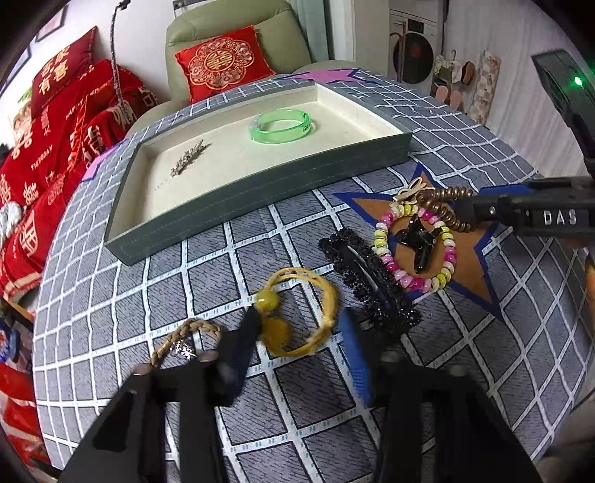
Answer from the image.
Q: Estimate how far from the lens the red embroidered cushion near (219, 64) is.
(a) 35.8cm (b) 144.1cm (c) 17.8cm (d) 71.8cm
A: d
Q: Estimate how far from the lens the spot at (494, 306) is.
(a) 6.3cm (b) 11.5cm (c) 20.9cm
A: b
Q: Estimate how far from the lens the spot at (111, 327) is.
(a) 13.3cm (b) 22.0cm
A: a
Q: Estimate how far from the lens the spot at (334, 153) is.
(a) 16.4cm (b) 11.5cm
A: a
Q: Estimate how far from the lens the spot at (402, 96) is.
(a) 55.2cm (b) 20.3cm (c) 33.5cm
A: c
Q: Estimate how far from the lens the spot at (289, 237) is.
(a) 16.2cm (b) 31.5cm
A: a
